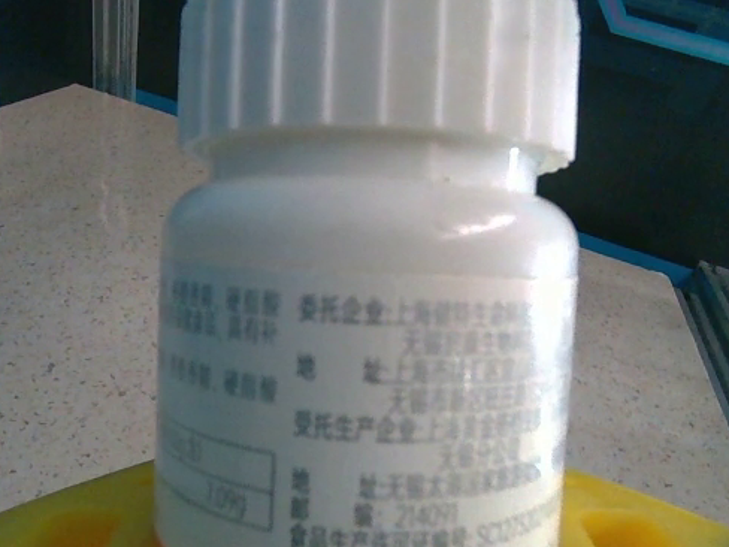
Query: the depth at the white bottle seen at (362, 407)? Answer in cm.
Result: 4.5
Query: Find which of the surface at (602, 160) and the surface at (299, 334) lies farther from the camera.
Result: surface at (602, 160)
Query: Distance between the surface at (299, 334) and the white bottle seen at (362, 407) please
Answer in cm.
Result: 0.7
Query: Would you say the surface at (717, 461) or the surface at (655, 375) is farther from the camera?
Result: surface at (655, 375)
Query: Range to the surface at (76, 82)? Answer in cm.
Result: 67.8
Query: What's the camera depth reading for the surface at (399, 56)? Answer in cm.
Result: 4.4
Query: does the camera sit more than 30 cm from the surface at (578, 386)
Yes or no?
Result: yes
